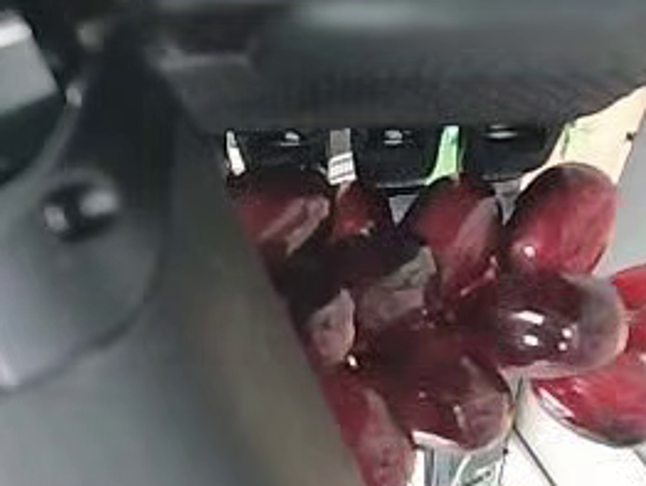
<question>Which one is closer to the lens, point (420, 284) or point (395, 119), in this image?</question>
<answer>point (395, 119)</answer>
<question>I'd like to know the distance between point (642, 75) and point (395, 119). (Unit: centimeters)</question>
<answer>approx. 2.6 centimeters</answer>
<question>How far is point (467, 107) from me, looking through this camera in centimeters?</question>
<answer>approx. 8.2 centimeters</answer>
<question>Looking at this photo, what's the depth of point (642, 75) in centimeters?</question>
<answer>approx. 7.2 centimeters</answer>
